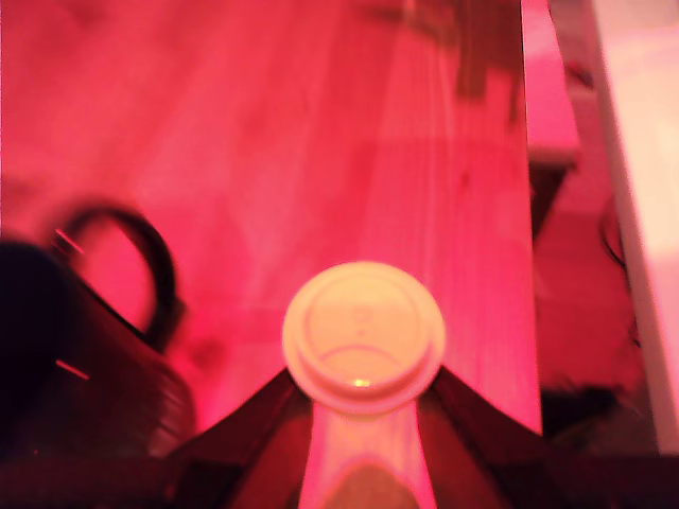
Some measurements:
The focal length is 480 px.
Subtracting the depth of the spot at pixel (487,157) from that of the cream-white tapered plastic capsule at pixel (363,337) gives -7.0 inches.
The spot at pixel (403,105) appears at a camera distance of 12.1 inches.
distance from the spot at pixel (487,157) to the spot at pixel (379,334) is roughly 8.2 inches
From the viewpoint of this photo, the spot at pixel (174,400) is 7.4 inches away.
